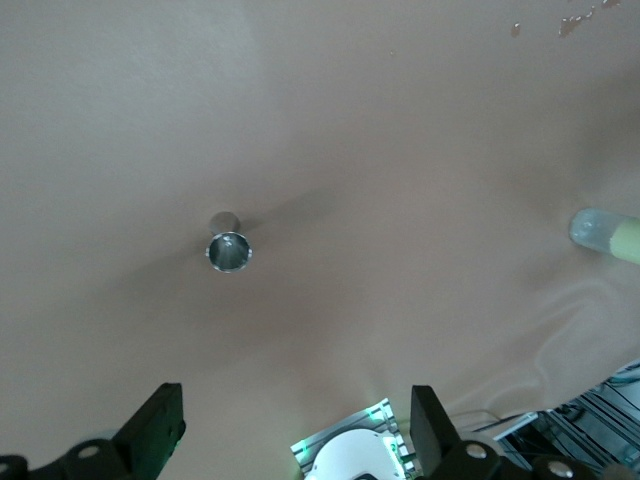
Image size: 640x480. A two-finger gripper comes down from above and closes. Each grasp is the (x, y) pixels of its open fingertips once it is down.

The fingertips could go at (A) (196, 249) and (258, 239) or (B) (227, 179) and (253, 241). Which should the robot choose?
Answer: A

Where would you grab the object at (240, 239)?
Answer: [[198, 251], [256, 240]]

